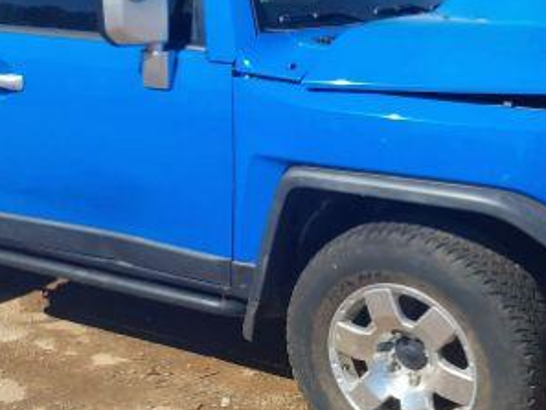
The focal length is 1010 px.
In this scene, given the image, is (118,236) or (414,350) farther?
(118,236)

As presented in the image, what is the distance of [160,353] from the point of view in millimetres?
4458

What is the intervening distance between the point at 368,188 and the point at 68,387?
1705 mm

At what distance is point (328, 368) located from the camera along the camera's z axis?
3.44 m

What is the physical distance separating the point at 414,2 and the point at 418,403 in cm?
168

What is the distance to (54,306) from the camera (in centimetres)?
505

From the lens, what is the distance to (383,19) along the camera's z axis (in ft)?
12.8

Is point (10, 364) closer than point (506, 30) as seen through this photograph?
No

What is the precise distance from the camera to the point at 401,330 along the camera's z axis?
3271mm

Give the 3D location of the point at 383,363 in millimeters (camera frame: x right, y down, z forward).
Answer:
(368, 527, 3362)

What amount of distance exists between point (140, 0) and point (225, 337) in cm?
187

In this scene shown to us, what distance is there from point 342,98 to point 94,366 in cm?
181

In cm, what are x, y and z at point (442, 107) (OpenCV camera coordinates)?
(51, -30, 308)

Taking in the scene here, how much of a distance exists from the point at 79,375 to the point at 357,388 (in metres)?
1.40

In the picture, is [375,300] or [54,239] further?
[54,239]

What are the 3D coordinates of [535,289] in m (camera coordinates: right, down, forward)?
(0.81, 0.26, 3.10)

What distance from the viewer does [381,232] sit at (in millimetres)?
3253

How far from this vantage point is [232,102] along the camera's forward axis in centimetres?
343

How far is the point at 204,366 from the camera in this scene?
432cm

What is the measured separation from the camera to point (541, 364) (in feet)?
10.1

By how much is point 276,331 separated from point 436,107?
1.84 m
